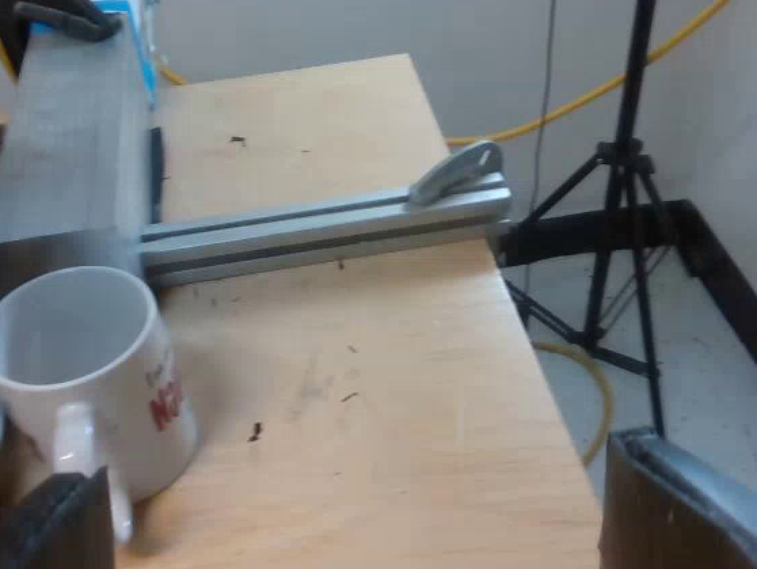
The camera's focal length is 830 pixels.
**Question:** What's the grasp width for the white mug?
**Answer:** Roughly 7.7 centimetres

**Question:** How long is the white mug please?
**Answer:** Roughly 12.1 centimetres

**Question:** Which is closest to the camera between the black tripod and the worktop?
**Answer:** The worktop

